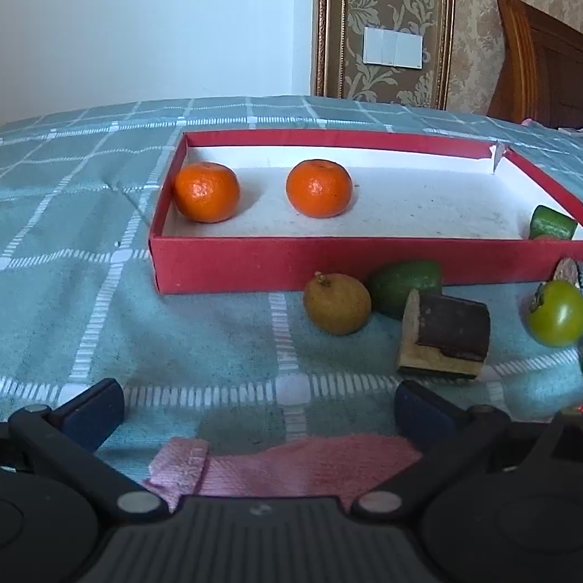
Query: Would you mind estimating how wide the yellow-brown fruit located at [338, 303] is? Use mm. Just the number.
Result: 31
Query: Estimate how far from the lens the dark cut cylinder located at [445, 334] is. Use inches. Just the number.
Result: 5.8
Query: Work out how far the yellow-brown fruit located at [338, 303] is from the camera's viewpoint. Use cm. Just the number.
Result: 17.6
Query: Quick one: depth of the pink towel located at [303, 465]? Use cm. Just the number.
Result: 11.7
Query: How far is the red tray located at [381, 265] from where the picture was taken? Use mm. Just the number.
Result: 200
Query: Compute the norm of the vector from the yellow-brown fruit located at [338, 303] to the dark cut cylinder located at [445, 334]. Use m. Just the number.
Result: 0.049
